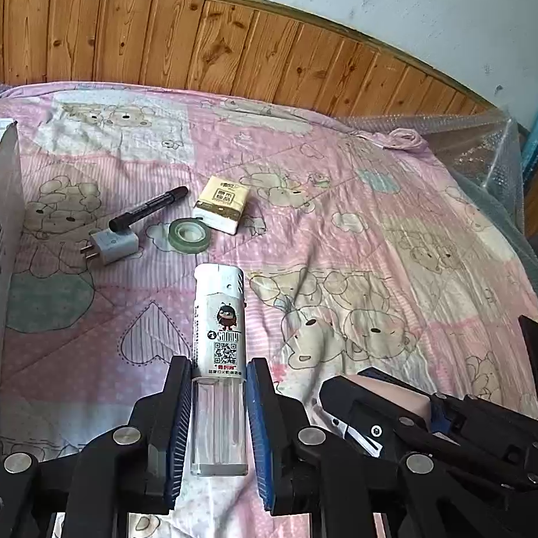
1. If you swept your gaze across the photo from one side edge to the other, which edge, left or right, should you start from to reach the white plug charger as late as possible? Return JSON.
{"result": "right"}
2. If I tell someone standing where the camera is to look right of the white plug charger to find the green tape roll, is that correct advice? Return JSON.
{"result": "yes"}
